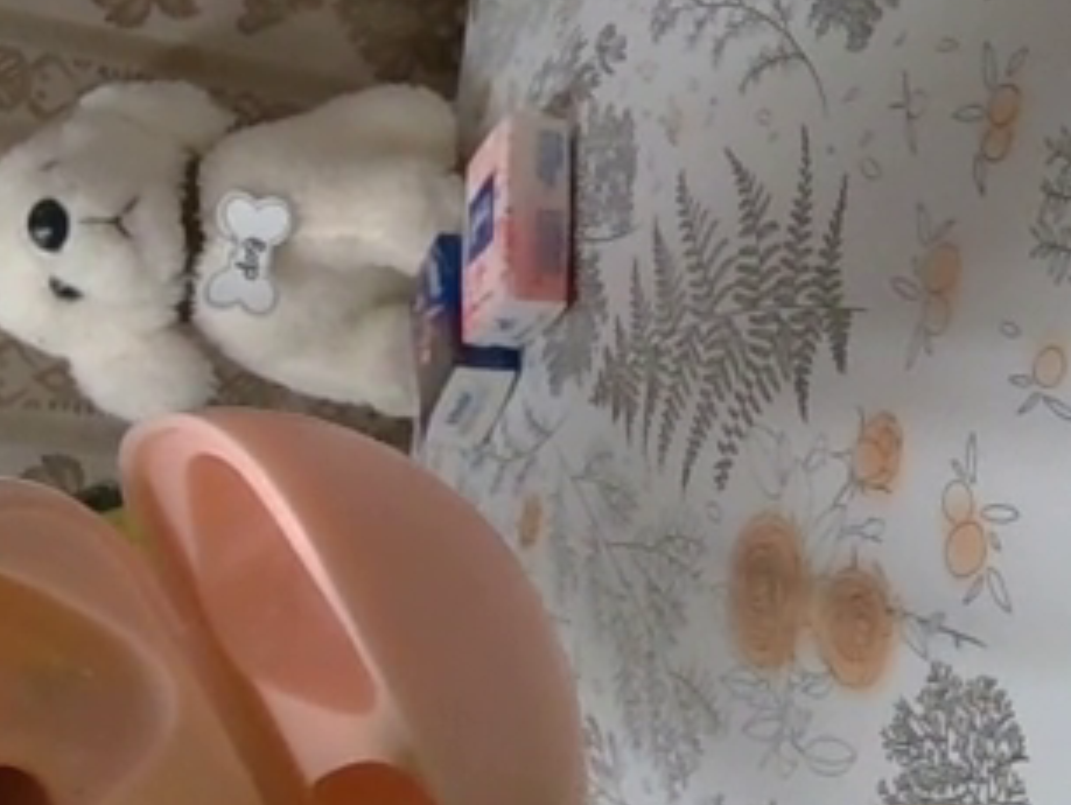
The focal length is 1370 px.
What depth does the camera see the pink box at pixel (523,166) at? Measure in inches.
The depth is 19.7 in.
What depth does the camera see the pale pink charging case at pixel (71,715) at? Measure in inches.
The depth is 3.7 in.
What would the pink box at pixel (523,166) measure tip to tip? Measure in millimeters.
Looks like 86 mm.
